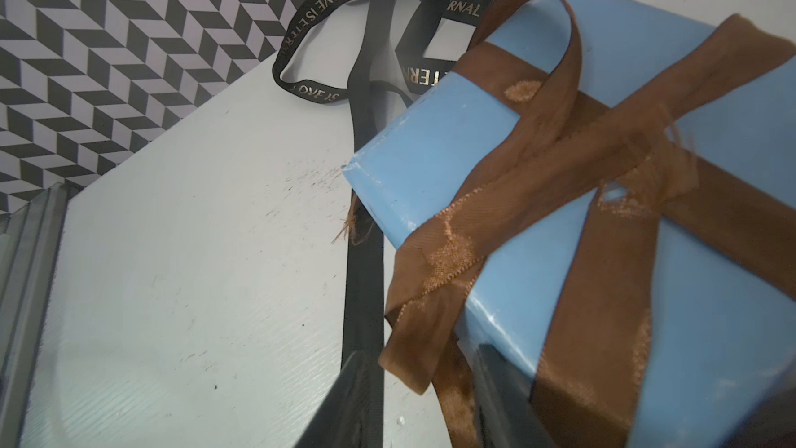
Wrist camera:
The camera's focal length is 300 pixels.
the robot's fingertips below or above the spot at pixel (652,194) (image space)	below
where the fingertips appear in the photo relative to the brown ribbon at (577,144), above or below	below
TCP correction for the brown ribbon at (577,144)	right: 5.5 centimetres; up: 5.5 centimetres
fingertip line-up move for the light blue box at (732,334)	right: 7.7 centimetres; up: 2.6 centimetres
